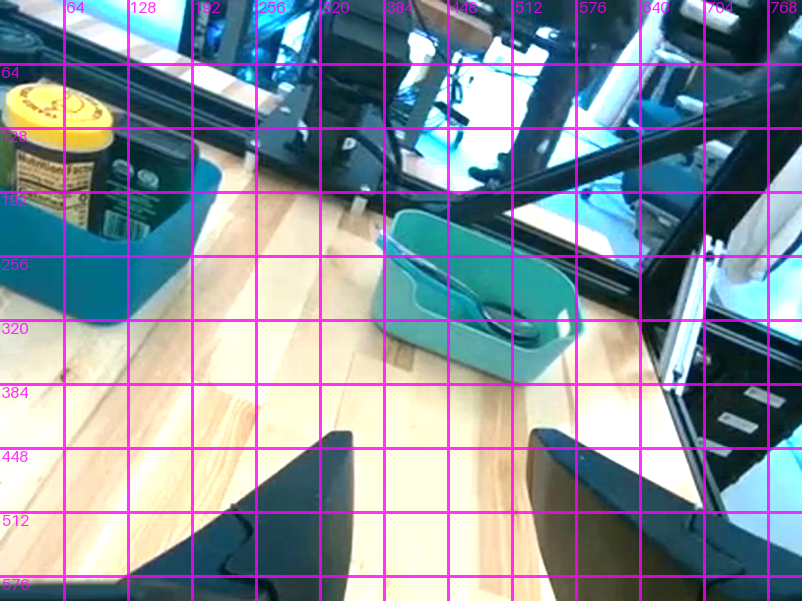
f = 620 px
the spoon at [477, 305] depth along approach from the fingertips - 37.0 cm
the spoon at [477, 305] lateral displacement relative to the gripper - Right: 5.3 cm
